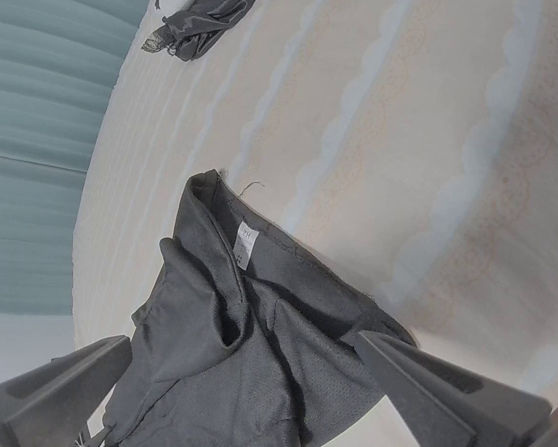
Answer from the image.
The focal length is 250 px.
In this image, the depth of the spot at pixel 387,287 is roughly 11.4 centimetres.
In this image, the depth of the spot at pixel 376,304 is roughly 11.3 centimetres.
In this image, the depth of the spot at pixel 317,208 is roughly 14.6 centimetres.
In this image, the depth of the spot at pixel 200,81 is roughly 26.8 centimetres.
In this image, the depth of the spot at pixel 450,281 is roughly 9.6 centimetres.
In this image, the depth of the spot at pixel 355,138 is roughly 13.4 centimetres.
